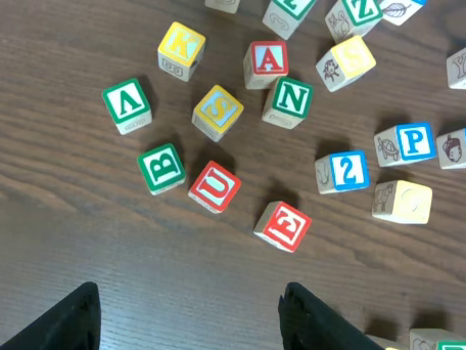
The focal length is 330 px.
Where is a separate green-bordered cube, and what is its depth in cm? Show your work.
Location: (127, 102)
Opposite edges: (110, 113), (146, 98)
Apparent size = sqrt((146 - 110)**2 + (113 - 98)**2) = 39 px
Real size ~ 3.0 cm
Distance = focal length * real size / apparent size = 330 * 3.0 / 39 = 25.4 cm
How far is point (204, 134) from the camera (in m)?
0.293
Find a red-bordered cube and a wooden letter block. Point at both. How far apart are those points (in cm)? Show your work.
Red-bordered cube: at (218, 184), depth ~ 25.7 cm
Wooden letter block: at (181, 49), depth ~ 26.8 cm
Offset across the image ~ 11.3 cm
Depth offset = 26.8 - 25.7 = 1.1 cm
Straight-line distance = sqrt(offset across the image**2 + depth offset**2) = sqrt(11.3**2 + 1.1**2) = 11.4 cm
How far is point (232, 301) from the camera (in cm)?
27.7
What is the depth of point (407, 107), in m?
0.306
